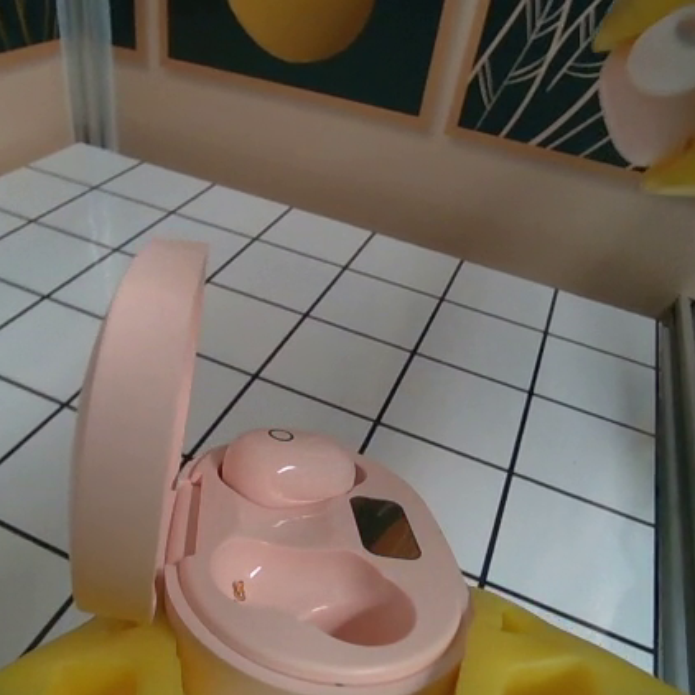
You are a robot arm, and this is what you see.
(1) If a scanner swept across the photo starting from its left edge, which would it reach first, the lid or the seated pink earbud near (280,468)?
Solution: the lid
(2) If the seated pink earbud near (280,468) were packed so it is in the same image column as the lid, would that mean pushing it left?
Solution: yes
